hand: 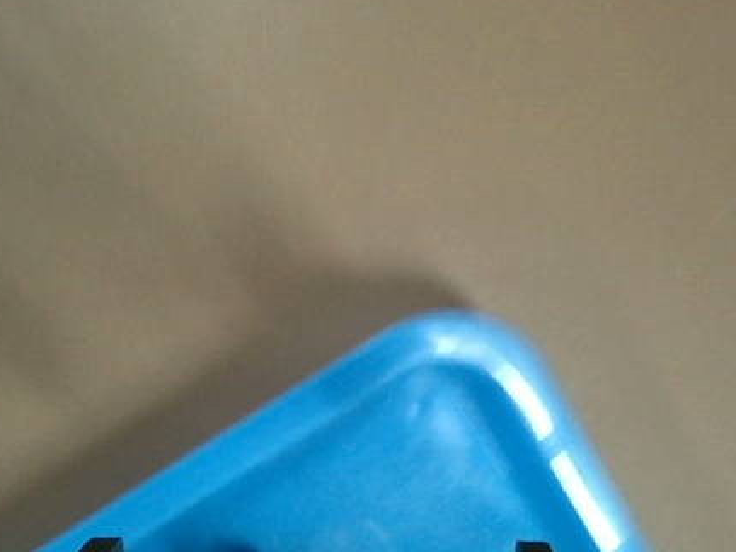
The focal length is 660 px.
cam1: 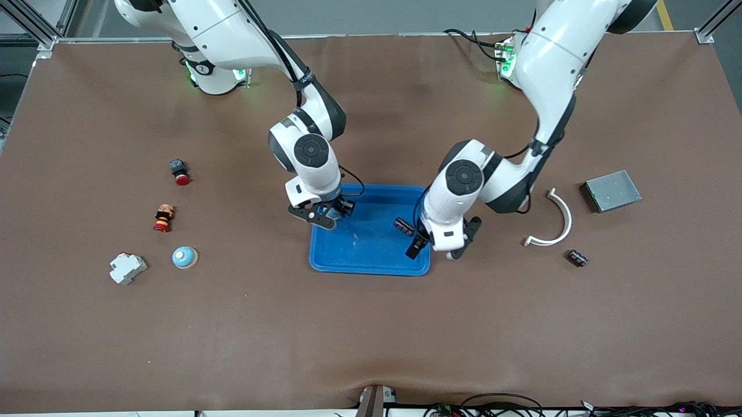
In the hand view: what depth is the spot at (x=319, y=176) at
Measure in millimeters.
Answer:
215
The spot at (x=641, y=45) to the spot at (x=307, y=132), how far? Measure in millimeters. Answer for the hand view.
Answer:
114
